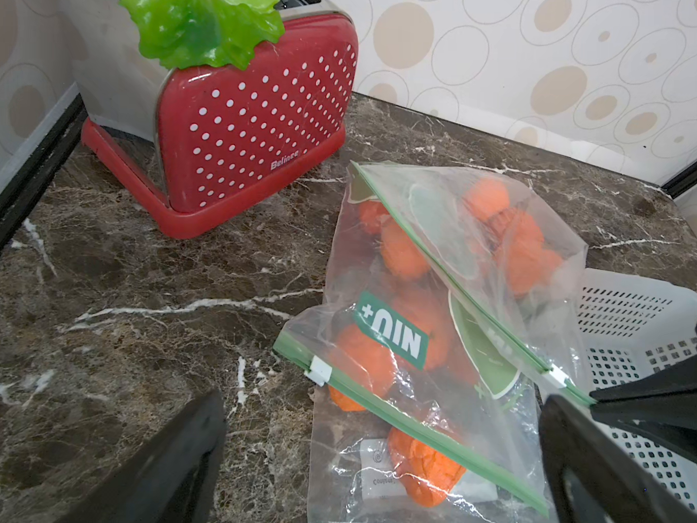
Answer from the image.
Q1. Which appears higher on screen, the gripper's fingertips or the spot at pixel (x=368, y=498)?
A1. The gripper's fingertips are higher in the camera image.

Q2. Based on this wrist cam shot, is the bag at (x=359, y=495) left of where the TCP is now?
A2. yes

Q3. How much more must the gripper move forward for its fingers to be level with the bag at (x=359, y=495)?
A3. Roughly 0.105 m ahead of the tips.

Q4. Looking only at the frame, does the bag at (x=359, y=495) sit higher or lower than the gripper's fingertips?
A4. The bag at (x=359, y=495) is lower in the frame.

